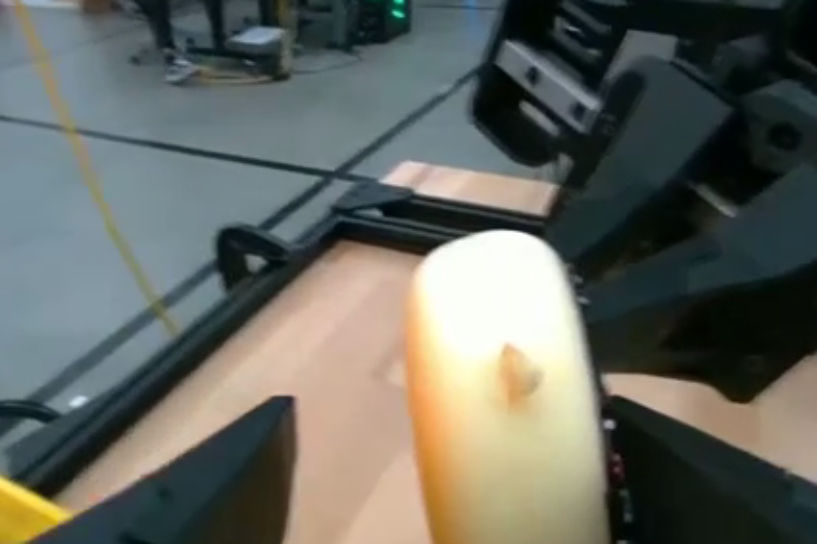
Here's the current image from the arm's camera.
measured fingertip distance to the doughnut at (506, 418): 2.4 cm
